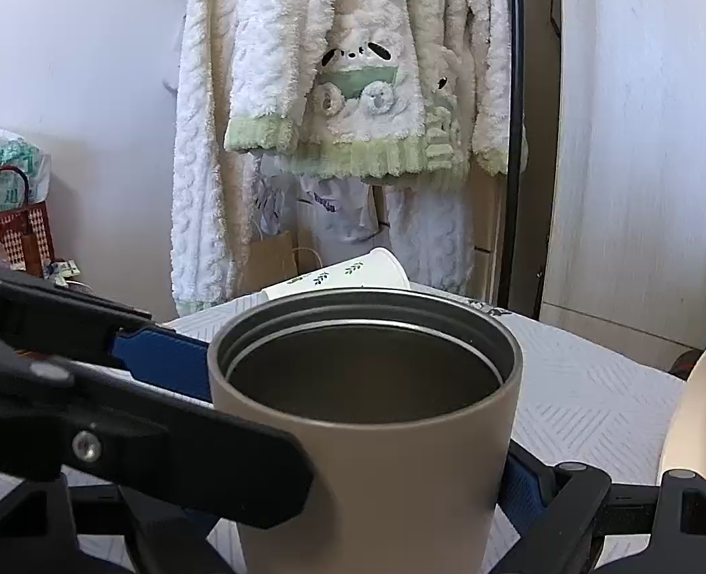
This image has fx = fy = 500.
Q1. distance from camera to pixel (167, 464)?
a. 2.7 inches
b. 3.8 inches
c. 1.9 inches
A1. a.

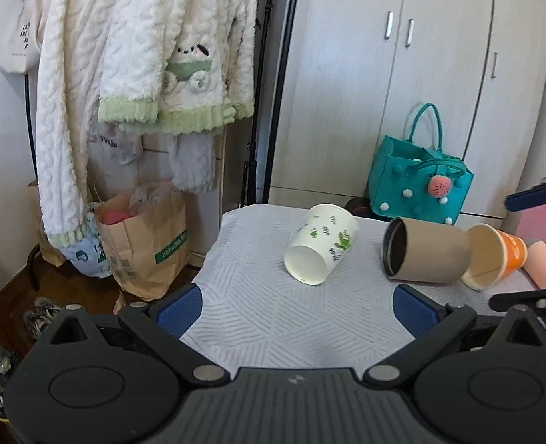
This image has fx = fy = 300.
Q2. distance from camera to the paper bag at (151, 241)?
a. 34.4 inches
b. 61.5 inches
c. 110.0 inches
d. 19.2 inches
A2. a.

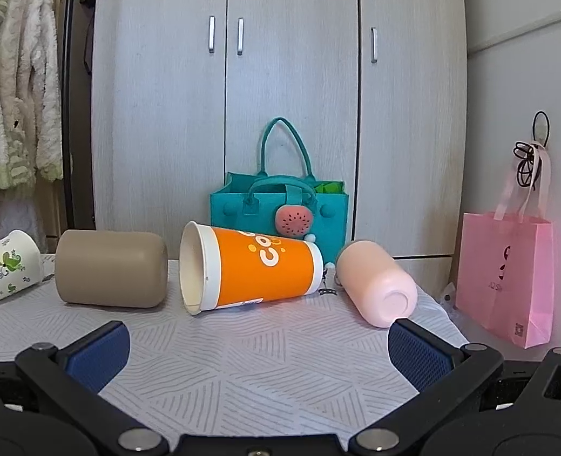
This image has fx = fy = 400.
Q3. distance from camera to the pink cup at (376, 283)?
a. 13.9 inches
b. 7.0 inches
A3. a.

